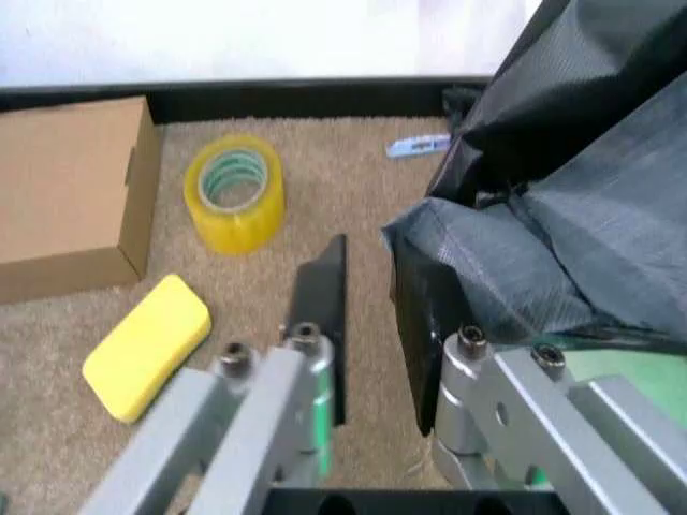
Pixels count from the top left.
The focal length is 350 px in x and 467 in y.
From the lens, the spot at (76, 104) is about 455 mm away.
From the lens, the spot at (103, 336) is about 374 mm away.
From the lens, the spot at (434, 63) is about 500 mm away.
From the lens, the spot at (399, 173) is about 496 mm away.
From the lens, the spot at (52, 145) is about 419 mm away.
From the lens, the spot at (90, 239) is about 367 mm away.
Relative to the camera, the spot at (104, 353) sits at a depth of 332 mm.
